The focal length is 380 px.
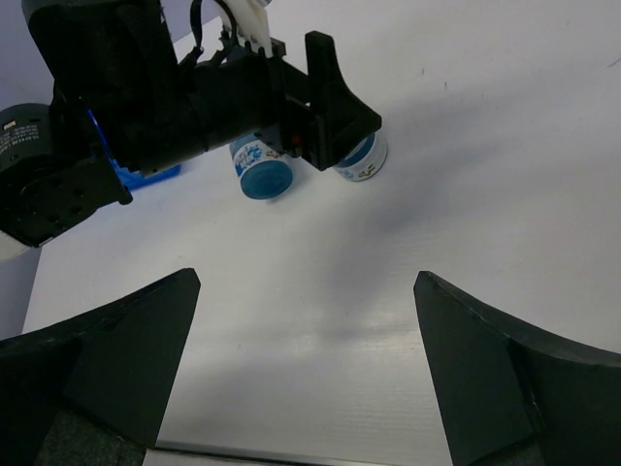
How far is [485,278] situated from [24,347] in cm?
33.5

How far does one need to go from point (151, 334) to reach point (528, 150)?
355 millimetres

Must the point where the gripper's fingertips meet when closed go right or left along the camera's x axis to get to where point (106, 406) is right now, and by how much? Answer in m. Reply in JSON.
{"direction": "left", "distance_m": 0.044}

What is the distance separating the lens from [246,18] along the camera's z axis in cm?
24.9

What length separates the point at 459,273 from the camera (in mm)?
350

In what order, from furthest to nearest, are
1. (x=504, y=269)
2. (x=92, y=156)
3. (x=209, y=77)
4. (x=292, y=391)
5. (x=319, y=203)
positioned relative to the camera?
(x=319, y=203) → (x=292, y=391) → (x=504, y=269) → (x=209, y=77) → (x=92, y=156)

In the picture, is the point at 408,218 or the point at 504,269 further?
the point at 408,218

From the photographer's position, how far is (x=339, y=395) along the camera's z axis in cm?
37.5

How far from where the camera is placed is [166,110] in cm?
24.2

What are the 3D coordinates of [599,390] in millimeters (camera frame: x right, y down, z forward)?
(38, 22, 50)

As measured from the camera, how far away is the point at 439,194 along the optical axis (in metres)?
0.381

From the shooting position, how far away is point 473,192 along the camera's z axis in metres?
0.364

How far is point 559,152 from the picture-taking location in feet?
1.099

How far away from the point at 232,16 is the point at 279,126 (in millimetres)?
80

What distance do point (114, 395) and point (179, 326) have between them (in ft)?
0.130

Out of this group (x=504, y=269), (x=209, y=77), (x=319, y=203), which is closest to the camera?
(x=209, y=77)

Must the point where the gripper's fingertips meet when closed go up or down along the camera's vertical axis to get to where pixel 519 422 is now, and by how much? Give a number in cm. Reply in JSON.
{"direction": "down", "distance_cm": 1.7}

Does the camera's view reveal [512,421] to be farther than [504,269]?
No

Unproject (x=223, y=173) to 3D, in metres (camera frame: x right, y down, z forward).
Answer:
(-0.139, -0.083, 0.556)

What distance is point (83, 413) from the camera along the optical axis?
8.0cm

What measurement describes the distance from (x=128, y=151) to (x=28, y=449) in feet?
0.679

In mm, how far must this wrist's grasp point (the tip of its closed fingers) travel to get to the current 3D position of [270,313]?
310

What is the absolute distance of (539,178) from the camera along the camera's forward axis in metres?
0.338

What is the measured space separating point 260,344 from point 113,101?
0.304 m

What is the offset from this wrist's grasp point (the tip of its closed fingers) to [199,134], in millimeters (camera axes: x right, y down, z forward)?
(-77, -85, 113)

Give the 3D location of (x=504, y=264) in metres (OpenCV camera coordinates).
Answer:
(0.162, 0.030, 0.332)

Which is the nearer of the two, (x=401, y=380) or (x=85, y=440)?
(x=85, y=440)
